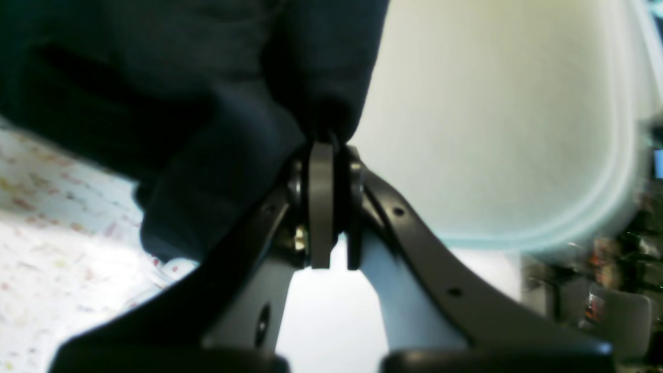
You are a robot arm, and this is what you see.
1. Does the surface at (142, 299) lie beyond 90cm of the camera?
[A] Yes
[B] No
[B]
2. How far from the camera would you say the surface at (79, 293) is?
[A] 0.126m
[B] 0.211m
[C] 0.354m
[C]
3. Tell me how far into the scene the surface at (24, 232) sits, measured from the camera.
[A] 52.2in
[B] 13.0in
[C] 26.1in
[B]
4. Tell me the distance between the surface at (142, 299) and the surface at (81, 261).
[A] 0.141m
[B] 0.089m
[B]
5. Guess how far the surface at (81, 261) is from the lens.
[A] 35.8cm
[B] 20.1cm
[A]
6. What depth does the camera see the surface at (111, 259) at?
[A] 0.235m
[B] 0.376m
[B]
